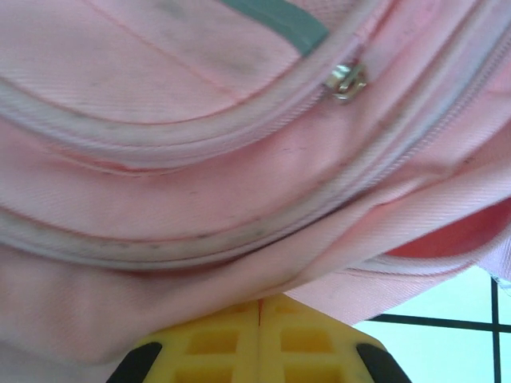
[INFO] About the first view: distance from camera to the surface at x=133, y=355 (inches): 2.4
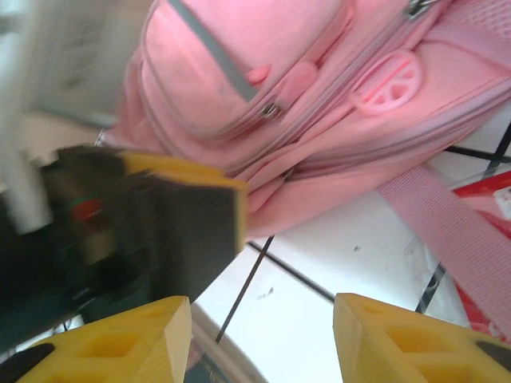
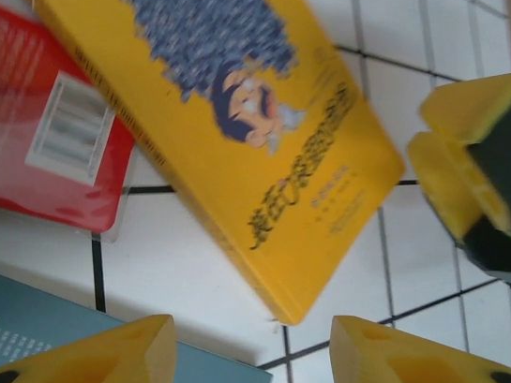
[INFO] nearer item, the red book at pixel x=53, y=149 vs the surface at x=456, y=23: red book at pixel x=53, y=149
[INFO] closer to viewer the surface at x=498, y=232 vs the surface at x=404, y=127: surface at x=498, y=232
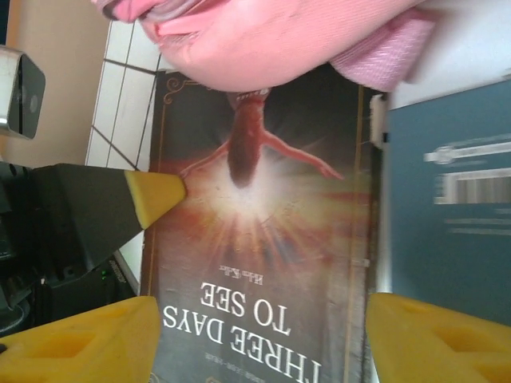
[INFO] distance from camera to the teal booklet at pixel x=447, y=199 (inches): 4.1
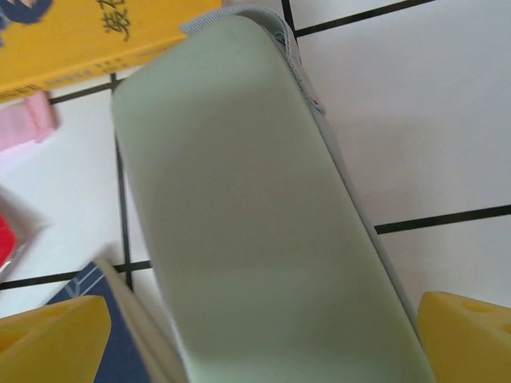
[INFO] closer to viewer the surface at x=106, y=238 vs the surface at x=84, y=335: surface at x=84, y=335
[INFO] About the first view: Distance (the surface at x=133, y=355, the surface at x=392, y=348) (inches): 5.3
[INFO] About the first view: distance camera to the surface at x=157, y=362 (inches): 2.3
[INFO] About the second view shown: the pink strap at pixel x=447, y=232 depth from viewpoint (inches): 5.8
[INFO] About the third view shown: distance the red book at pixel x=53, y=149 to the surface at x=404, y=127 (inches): 10.3
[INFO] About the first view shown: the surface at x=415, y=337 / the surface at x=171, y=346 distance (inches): 5.4
